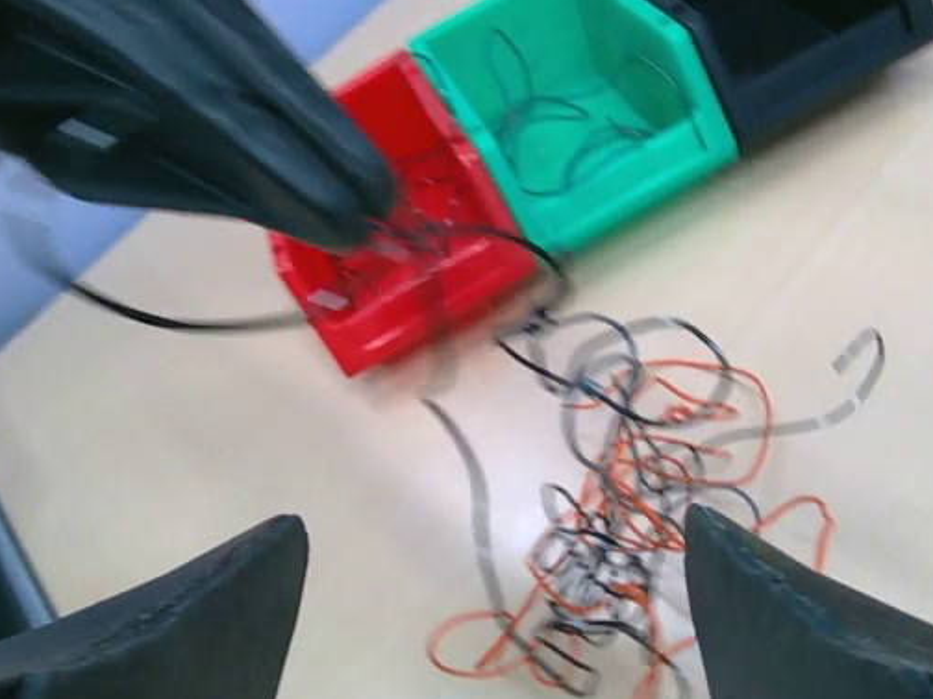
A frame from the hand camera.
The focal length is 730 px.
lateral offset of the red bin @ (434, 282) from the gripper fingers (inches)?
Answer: From here, 1.5 in left.
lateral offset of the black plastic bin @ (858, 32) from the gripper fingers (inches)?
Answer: From here, 7.3 in right.
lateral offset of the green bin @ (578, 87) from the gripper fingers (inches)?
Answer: From here, 1.9 in right.
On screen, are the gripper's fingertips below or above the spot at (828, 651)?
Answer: In the 2D image, the gripper's fingertips are above the spot at (828, 651).
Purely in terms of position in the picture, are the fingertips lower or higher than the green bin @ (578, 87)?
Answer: In the picture, the fingertips appear lower than the green bin @ (578, 87).
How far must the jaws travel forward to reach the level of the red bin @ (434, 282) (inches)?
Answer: That'd be 9.2 in.
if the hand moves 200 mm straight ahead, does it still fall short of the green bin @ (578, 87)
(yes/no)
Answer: yes
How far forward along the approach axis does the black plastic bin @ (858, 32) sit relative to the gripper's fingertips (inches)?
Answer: 12.7 in.
